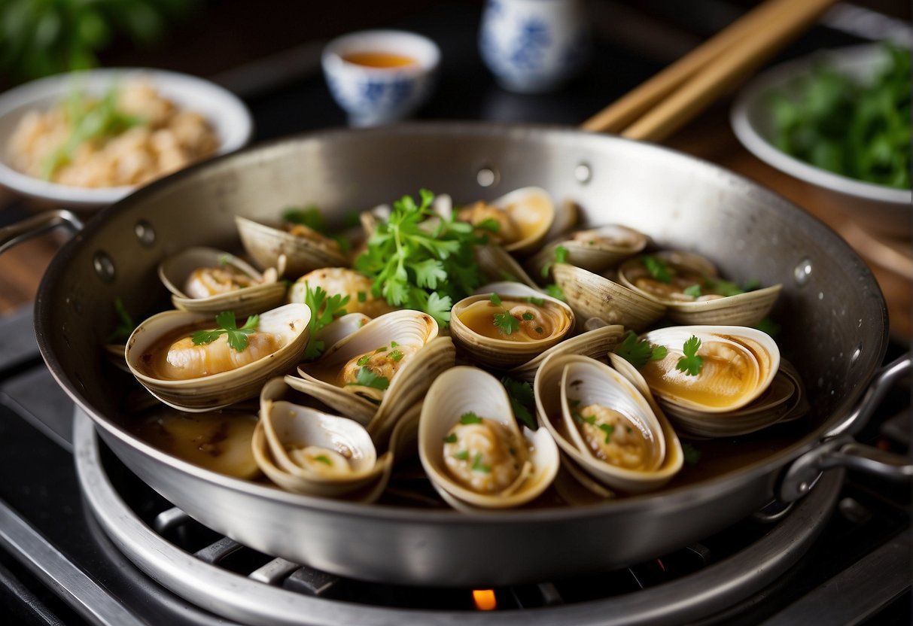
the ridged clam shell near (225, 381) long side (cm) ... 6.4
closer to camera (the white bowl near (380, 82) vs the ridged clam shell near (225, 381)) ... ridged clam shell
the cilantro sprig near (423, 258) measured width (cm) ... 4.6
